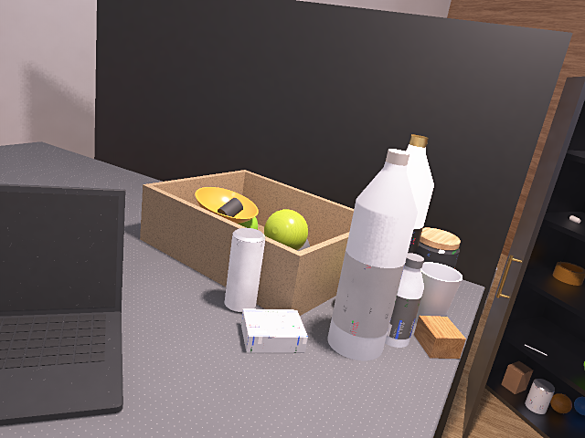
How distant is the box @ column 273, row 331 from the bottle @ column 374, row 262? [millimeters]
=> ~180 mm
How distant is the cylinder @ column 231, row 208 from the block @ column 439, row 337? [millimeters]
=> ~459 mm
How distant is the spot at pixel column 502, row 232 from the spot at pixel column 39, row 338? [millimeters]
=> ~1053 mm
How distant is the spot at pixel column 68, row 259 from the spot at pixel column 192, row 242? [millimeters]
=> ~259 mm
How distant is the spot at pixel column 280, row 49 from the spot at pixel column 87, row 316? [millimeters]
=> ~971 mm
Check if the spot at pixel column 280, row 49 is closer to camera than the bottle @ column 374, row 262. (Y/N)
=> N
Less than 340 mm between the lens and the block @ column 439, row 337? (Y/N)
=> N
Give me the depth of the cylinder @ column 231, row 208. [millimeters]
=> ~966 mm
